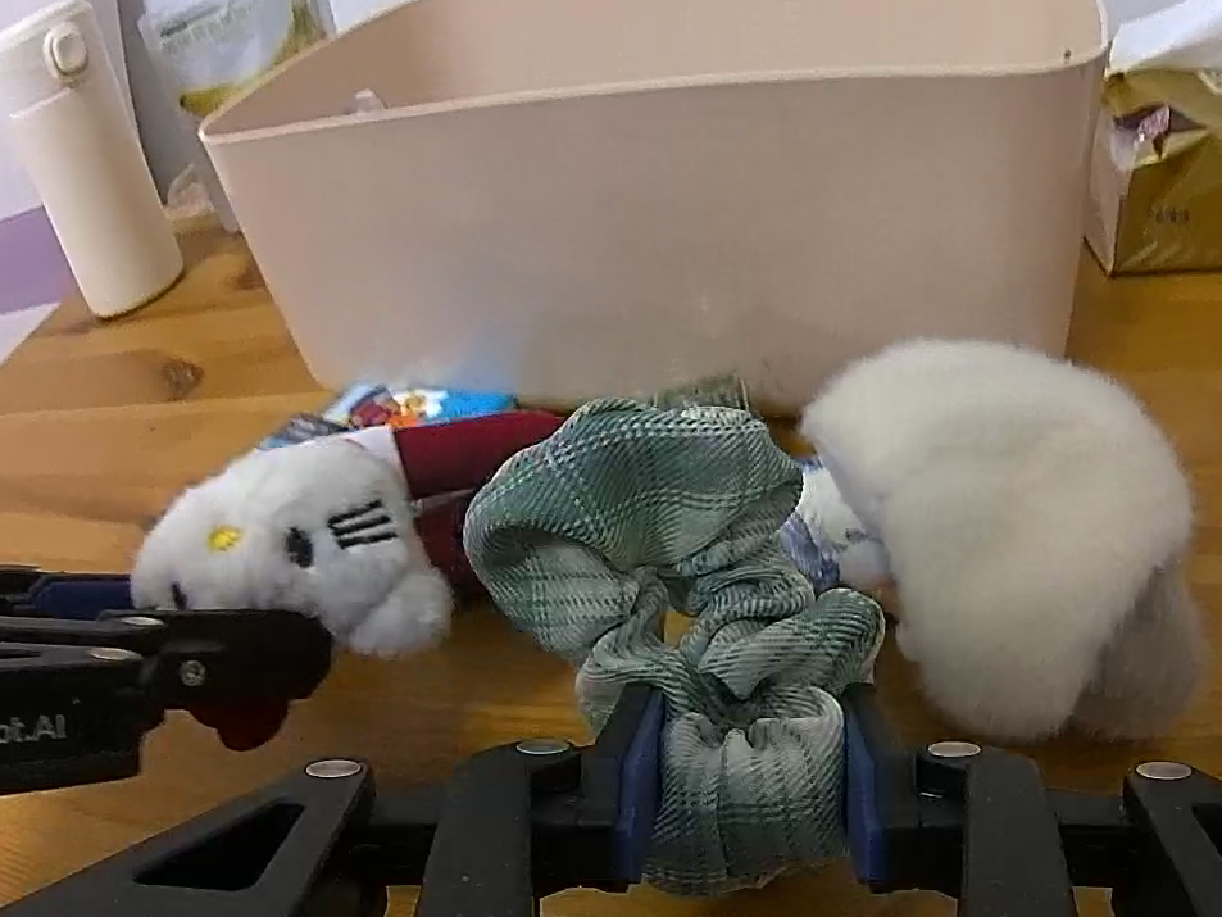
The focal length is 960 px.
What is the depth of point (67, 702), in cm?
11.2
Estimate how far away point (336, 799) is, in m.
0.082
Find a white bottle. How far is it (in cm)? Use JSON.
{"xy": [71, 121], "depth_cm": 37.7}
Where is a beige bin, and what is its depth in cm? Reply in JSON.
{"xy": [784, 162], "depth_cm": 22.9}
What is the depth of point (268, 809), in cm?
7.9
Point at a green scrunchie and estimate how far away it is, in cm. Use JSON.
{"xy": [641, 514], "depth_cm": 14.9}
